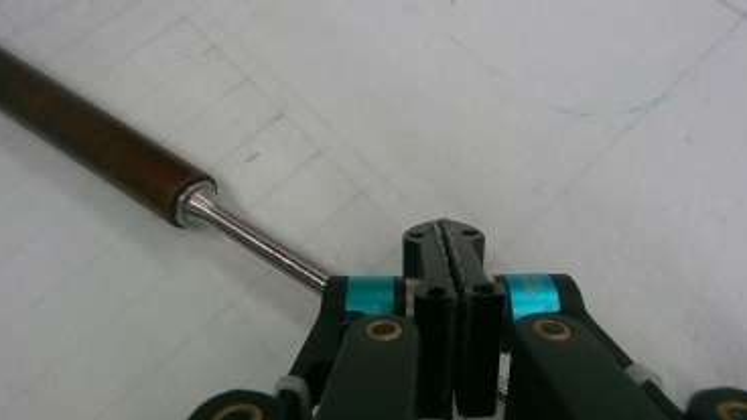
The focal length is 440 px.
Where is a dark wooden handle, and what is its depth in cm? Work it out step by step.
Pixel: (141, 167)
Edges: (60, 150), (88, 103)
Size in pixels = √((88 - 60)² + (150 - 103)²) = 55 px
Real size ≈ 1.7 cm
Distance = focal length · real size / size in pixels = 440 · 1.7 / 55 = 13.6 cm
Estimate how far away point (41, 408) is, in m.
0.114
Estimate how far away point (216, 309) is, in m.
0.121
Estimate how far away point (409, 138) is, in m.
0.135
